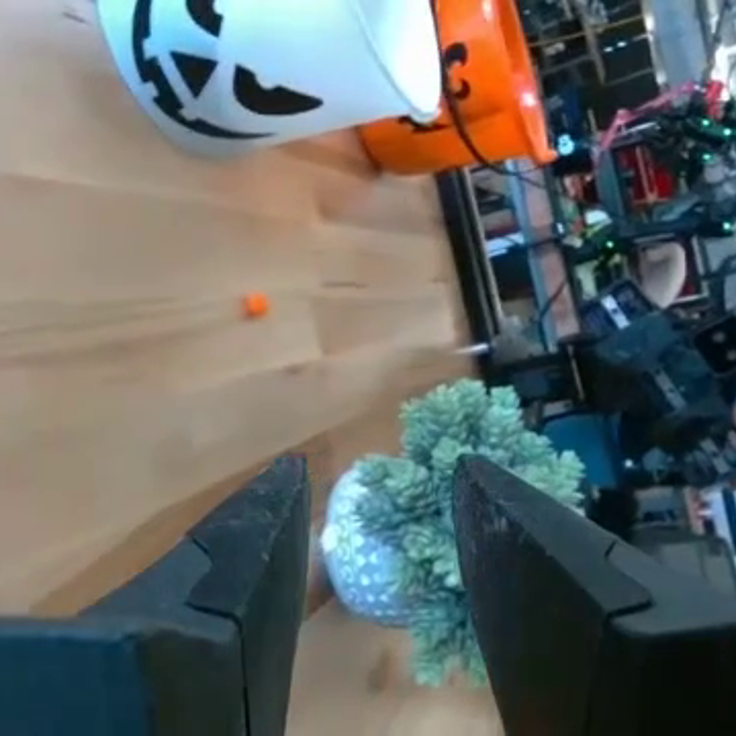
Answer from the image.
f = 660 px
Prompt: Determine the axial distance between the fingertips and the white bucket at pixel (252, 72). [mm] No need to be exact.
Response: 211 millimeters

Prompt: Work out how far left or right the white bucket is from the claw. [mm] No need to be exact.
Response: left 43 millimeters

Prompt: In the image seen by the wrist camera, must the arm shift upward or downward to aim at the white bucket?
Response: up

